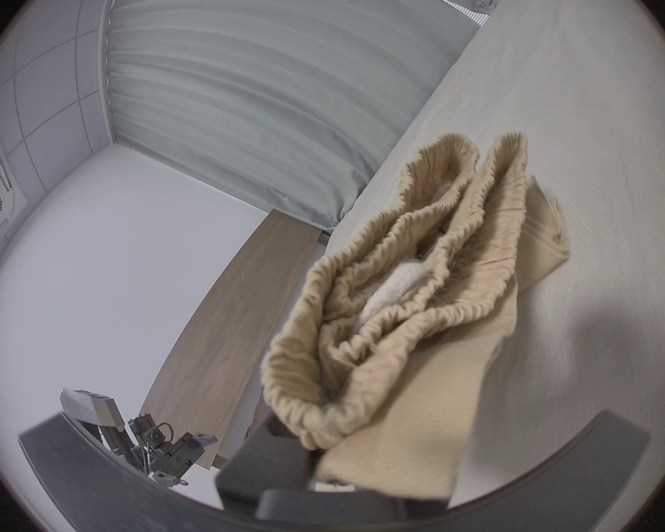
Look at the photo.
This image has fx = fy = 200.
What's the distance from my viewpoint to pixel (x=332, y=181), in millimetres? Somewhere near 1098 millimetres.
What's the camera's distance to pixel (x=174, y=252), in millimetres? Around 991 millimetres.
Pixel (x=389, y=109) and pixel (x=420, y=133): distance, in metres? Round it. About 0.40 metres.
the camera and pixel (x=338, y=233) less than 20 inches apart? no
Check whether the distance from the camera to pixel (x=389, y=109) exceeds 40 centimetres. yes
